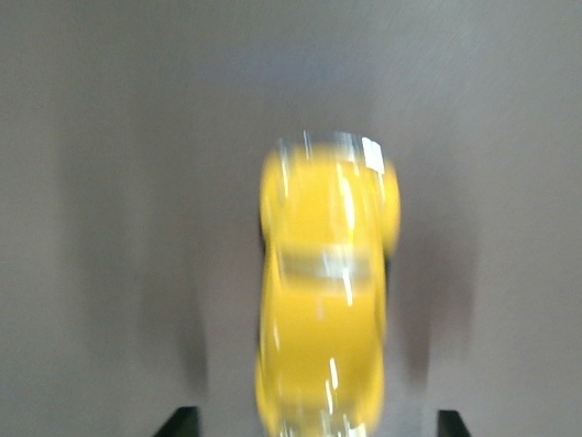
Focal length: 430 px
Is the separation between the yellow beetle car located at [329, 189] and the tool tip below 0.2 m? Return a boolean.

True

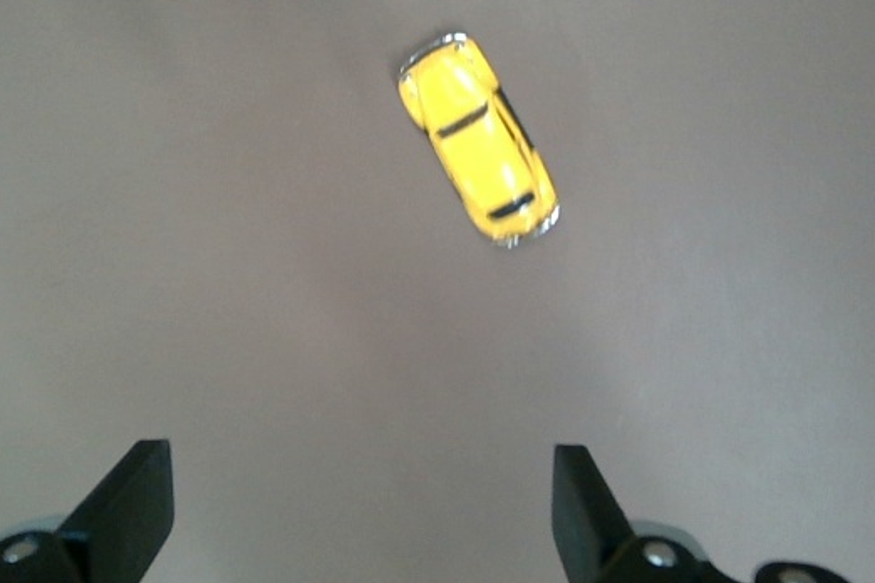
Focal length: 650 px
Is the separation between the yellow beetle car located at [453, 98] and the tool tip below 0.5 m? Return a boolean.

True

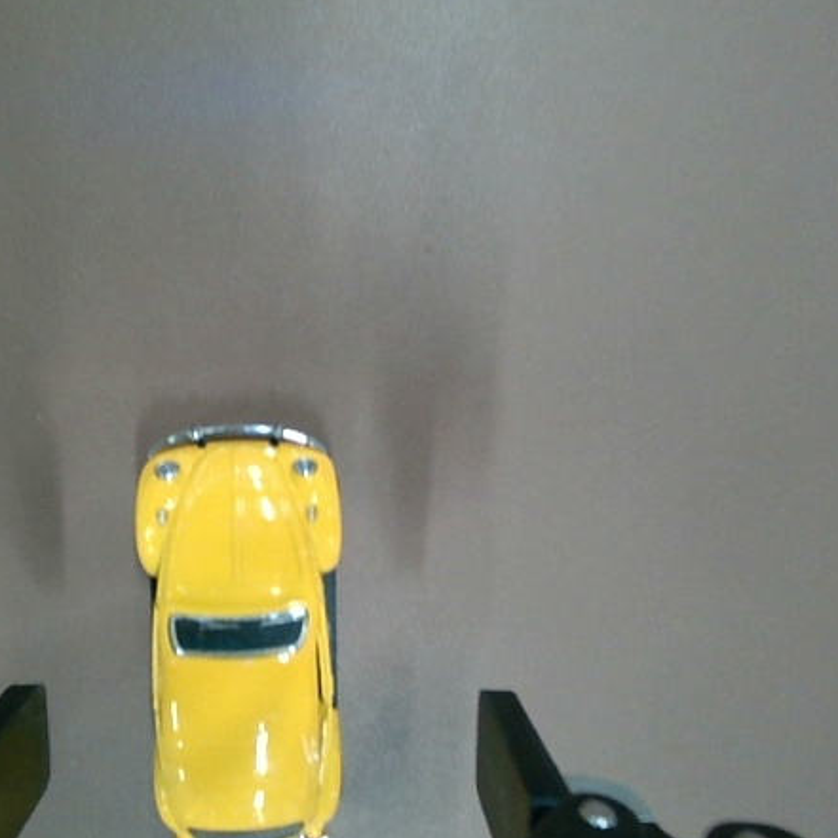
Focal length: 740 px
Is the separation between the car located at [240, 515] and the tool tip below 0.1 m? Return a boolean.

True

